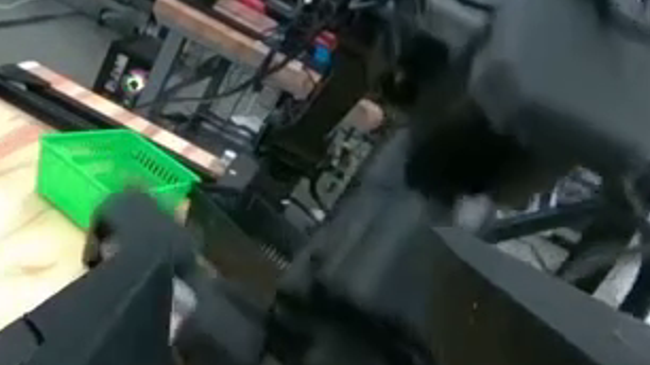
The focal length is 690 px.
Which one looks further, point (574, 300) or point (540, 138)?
point (540, 138)

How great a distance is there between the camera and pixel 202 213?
722 mm

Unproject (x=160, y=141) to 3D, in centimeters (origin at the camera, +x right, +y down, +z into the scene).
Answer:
(-22.6, -5.6, 91.8)

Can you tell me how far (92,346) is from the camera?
66mm

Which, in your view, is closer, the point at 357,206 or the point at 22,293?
the point at 357,206

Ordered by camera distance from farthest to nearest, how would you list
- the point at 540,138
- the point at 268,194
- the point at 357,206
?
1. the point at 268,194
2. the point at 357,206
3. the point at 540,138

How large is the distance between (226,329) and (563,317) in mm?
153

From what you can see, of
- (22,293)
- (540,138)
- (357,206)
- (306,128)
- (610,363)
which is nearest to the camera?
(610,363)

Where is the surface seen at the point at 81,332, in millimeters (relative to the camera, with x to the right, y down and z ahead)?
(-25, 15, 69)

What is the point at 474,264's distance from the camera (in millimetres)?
93

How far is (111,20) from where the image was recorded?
3.872 metres

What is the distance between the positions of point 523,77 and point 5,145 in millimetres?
627

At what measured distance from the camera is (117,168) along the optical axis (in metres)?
0.744

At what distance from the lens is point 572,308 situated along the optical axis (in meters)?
0.080

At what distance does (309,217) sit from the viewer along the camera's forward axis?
84.0cm

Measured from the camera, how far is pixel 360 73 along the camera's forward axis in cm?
61.0

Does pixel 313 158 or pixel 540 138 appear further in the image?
pixel 313 158

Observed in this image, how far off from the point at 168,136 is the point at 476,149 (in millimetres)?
777

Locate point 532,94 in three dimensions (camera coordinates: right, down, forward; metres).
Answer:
(0.058, -0.026, 0.206)

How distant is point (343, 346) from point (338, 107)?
1.536 ft

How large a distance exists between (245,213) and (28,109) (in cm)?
29.5

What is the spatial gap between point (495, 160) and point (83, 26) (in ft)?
13.730

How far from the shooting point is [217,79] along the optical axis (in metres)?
2.870
